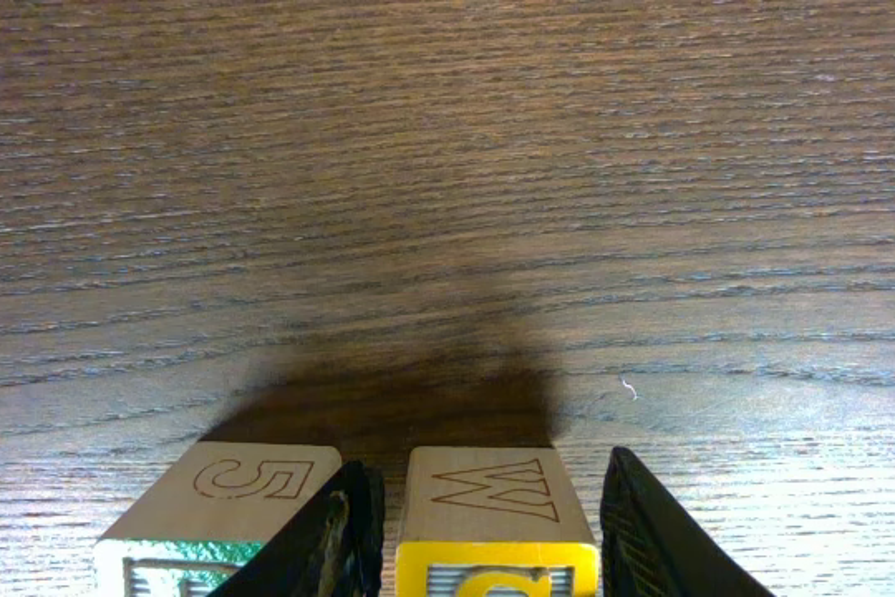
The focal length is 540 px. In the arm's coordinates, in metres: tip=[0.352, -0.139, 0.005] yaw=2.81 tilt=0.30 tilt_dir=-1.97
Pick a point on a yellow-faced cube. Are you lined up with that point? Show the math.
Yellow-faced cube: at (496, 533)
Spot straight below the gripper: (467, 490)
Error right in the image ~ 0.004 m
Error up in the image ~ 0.001 m
Image right, in the arm's axes = (cos(yaw), sin(yaw)) = (cos(2.81), sin(2.81)) = (-0.946, 0.326)
Image up, in the arm's axes = (-sin(yaw), cos(yaw)) = (-0.326, -0.946)
Move = error right * image right + error up * image up = 0.004 * (-0.946, 0.326) + 0.001 * (-0.326, -0.946) = (-0.004, 0.000) m
Target = tip + move = (0.352, -0.139) + (-0.004, 0.000) = (0.348, -0.139) m
Length of the move = sqrt((-0.004)**2 + 0.000**2) = 0.004 m
Lined up (within 0.02 m)? 0.004 < 0.02, so yes
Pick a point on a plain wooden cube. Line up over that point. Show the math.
Plain wooden cube: at (234, 488)
Spot straight below the gripper: (467, 490)
Error right in the image ~ -0.040 m
Error up in the image ~ 0.001 m
Image right, in the arm's axes = (cos(yaw), sin(yaw)) = (cos(2.81), sin(2.81)) = (-0.946, 0.326)
Image up, in the arm's axes = (-sin(yaw), cos(yaw)) = (-0.326, -0.946)
Move = error right * image right + error up * image up = -0.040 * (-0.946, 0.326) + 0.001 * (-0.326, -0.946) = (0.038, -0.014) m
Target = tip + move = (0.352, -0.139) + (0.038, -0.014) = (0.390, -0.153) m
Length of the move = sqrt(0.038**2 + (-0.014)**2) = 0.040 m
Lined up to begin with (within 0.02 m)? 0.040 >= 0.02, so no
